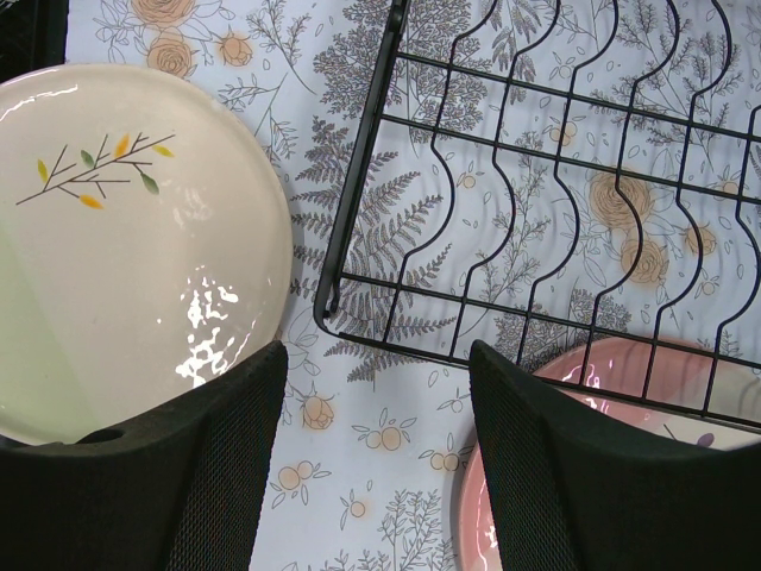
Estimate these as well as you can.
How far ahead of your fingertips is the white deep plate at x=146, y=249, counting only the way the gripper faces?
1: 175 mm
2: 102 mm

2

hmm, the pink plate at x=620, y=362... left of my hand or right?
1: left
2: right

2

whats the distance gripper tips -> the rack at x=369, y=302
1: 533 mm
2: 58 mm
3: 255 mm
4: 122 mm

4

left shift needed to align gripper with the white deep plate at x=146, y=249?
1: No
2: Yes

2

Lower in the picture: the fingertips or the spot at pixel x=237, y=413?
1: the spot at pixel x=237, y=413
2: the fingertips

1

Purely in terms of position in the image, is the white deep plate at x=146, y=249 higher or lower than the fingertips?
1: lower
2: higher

2

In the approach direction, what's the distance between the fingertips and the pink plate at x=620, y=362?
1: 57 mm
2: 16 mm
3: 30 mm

1

